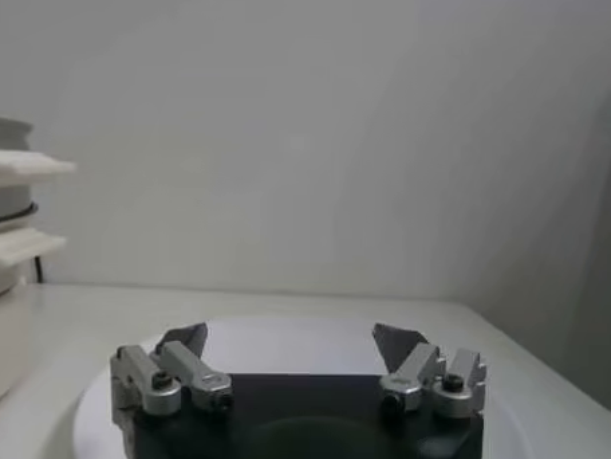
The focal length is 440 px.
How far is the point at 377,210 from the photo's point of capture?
0.641 m

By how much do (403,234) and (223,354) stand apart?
0.341m

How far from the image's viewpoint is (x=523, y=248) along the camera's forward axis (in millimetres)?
675

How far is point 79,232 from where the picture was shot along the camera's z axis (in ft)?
1.988

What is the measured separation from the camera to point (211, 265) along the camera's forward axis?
2.074 feet

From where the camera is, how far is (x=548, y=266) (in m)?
0.684

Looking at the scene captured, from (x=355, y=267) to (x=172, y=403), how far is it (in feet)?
1.729

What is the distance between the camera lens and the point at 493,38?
61.2cm

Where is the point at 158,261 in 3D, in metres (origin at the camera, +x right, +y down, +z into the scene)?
(-0.214, 0.046, 0.624)

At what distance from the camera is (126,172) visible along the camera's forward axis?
23.54 inches

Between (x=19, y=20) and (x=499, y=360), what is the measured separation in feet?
2.403

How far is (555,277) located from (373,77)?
0.406m

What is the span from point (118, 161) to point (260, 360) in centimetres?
35.5

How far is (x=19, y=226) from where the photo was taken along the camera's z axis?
1.060 feet

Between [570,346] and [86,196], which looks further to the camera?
[570,346]

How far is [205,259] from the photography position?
630 millimetres

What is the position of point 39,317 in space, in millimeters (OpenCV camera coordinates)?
(-317, 104, 496)

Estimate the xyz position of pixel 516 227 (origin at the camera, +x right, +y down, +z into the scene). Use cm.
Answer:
(30.8, -0.3, 66.7)

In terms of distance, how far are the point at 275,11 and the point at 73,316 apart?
468 mm

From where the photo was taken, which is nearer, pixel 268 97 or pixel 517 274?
pixel 268 97

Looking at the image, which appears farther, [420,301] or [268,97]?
[420,301]
